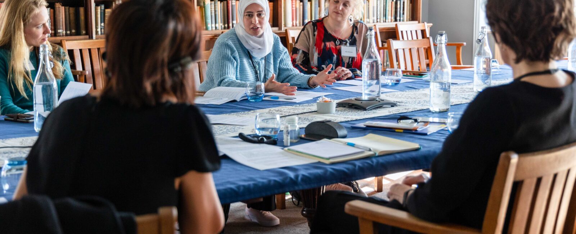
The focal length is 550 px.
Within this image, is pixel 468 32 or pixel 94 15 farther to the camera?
pixel 468 32

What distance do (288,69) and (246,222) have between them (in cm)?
90

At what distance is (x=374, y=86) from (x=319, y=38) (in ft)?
3.94

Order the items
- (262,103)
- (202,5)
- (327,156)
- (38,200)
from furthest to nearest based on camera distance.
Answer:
1. (202,5)
2. (262,103)
3. (327,156)
4. (38,200)

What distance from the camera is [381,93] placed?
8.35ft

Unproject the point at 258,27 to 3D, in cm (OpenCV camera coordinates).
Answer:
(-16, -47, 289)

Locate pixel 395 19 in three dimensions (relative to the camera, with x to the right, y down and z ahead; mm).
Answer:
(1164, -1051, 5910)

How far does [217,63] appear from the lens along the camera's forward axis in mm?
2746

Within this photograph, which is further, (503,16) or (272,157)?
(272,157)

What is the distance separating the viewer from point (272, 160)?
138 cm

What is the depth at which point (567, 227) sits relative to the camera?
130cm

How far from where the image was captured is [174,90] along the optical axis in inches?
39.8

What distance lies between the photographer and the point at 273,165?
4.36 feet

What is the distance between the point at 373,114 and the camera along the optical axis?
2010 millimetres

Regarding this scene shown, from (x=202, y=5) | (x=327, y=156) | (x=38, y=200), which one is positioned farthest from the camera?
(x=202, y=5)

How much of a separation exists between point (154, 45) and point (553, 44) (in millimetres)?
821

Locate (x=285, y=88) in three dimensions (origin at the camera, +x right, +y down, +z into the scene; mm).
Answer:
(-12, -131, 2488)

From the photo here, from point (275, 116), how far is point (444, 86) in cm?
75

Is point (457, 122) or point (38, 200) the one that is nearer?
point (38, 200)

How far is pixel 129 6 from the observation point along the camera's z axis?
0.96 metres

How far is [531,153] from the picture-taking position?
1.02m

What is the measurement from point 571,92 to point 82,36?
3453 mm

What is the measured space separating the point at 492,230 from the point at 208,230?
1.80 ft
